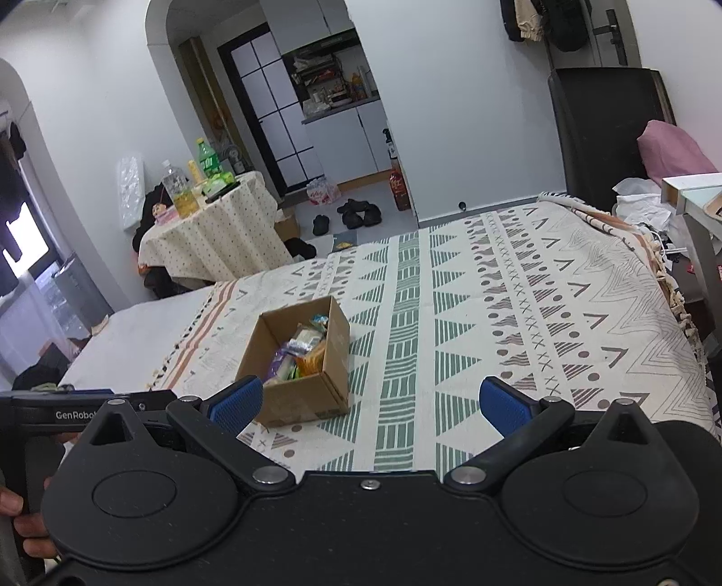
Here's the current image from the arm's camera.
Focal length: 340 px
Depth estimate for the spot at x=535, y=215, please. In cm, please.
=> 74.2 cm
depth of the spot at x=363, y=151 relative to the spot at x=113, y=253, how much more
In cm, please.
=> 127.0 cm
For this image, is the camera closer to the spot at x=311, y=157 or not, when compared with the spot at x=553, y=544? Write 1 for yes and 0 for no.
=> 0
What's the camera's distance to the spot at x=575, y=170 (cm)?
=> 70.9 cm
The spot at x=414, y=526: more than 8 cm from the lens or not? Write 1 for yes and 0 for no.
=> 0
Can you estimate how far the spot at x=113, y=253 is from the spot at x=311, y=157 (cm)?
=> 234.0 cm
